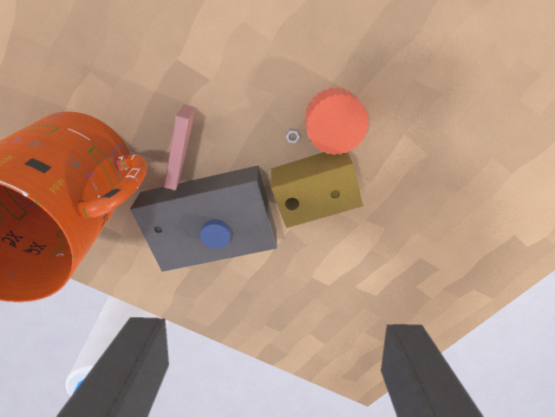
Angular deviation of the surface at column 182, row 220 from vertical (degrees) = 90
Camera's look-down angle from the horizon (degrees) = 59
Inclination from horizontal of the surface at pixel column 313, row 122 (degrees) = 1
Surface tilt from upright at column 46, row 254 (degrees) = 1
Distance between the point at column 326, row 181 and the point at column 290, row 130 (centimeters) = 5
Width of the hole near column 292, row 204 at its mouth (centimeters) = 1
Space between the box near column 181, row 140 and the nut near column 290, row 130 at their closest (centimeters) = 7
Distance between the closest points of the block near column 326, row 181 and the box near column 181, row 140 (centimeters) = 7
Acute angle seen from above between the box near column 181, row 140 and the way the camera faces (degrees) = 19
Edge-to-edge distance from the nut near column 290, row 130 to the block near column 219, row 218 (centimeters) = 3
